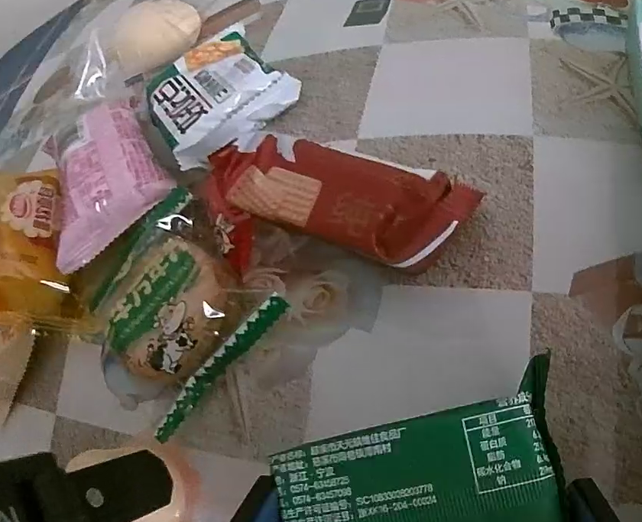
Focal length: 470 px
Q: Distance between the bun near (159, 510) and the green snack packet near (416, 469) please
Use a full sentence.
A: The segment joining the bun near (159, 510) and the green snack packet near (416, 469) has a length of 8.1 centimetres.
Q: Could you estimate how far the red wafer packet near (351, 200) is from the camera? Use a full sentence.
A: The depth at the red wafer packet near (351, 200) is 11.5 centimetres.
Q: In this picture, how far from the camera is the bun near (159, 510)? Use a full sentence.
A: The bun near (159, 510) appears at a camera distance of 12.2 centimetres.
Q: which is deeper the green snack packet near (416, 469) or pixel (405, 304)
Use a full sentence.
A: Between the green snack packet near (416, 469) and pixel (405, 304), the greater distance from the camera belongs to pixel (405, 304).
